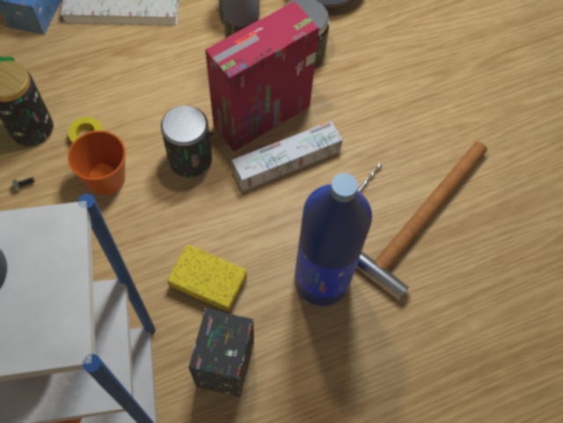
[request] What distance is the can at (186, 140) from the camera at?
[reply] 1041mm
[request] Farther one, the box at (287, 155) or the bottle at (331, 240)?
[reply] The box
[request] If I'm looking through this camera, how far away is point (209, 277)?
[reply] 1030mm
